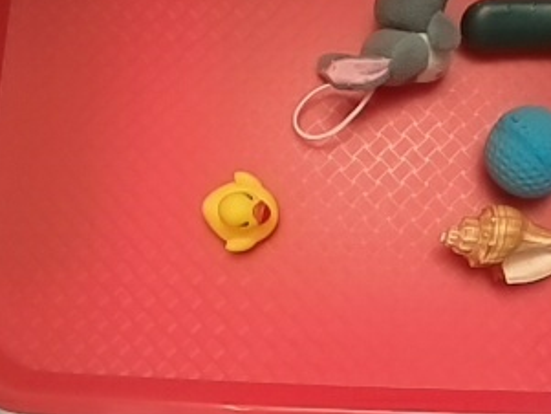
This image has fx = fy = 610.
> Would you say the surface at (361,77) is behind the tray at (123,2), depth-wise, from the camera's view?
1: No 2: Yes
1
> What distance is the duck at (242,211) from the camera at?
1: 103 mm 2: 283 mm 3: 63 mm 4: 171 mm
2
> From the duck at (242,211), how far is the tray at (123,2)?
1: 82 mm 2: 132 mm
2
